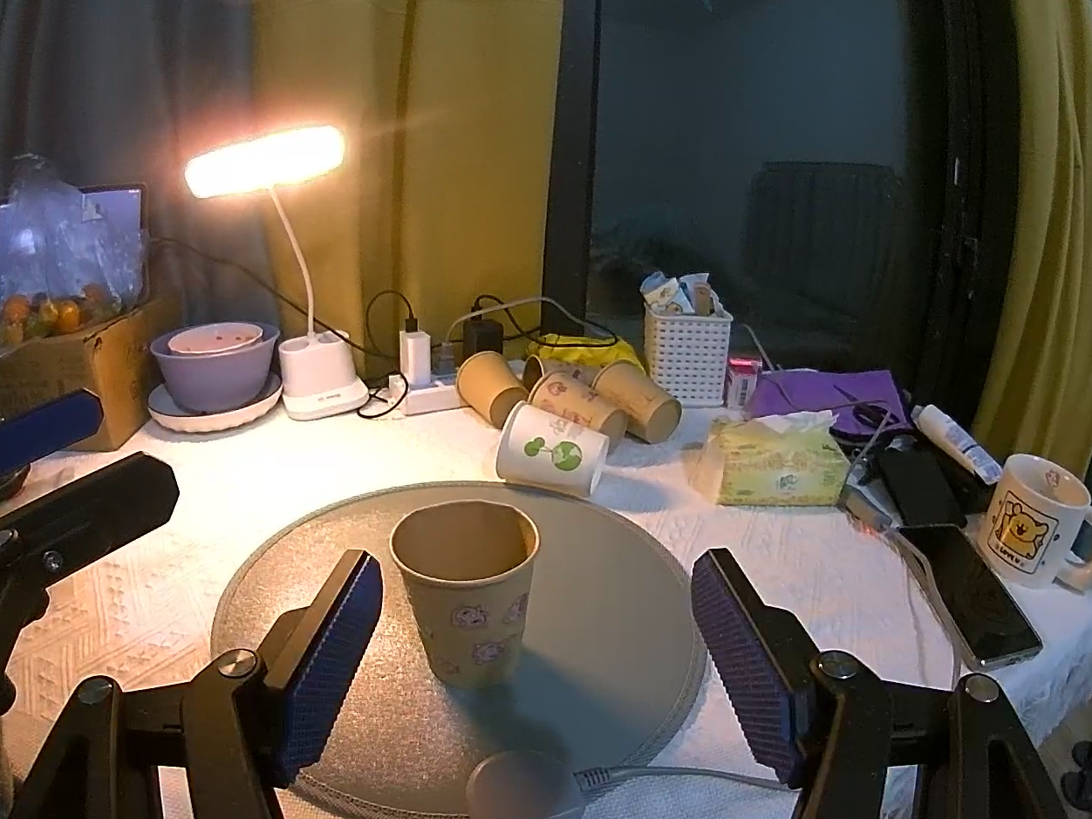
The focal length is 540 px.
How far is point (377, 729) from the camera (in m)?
0.228
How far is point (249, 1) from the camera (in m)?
0.406
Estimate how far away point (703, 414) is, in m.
0.629
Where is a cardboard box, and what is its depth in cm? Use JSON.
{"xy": [105, 359], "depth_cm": 42.4}
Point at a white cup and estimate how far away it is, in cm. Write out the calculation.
Pixel: (545, 450)
Edges: (501, 437), (602, 467)
Apparent size = √((602 − 501)² + (467 − 437)²) = 105 px
Physical size ≈ 8.7 cm
Distance = focal length × physical size / apparent size = 540 × 8.7 / 105 = 44.7 cm
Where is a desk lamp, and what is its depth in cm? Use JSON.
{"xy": [323, 383], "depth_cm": 61.4}
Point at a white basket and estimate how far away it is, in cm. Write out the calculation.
Pixel: (685, 348)
Edges: (688, 314), (688, 406)
Apparent size = 406 − 314 = 92 px
Physical size ≈ 11.3 cm
Distance = focal length × physical size / apparent size = 540 × 11.3 / 92 = 66.3 cm
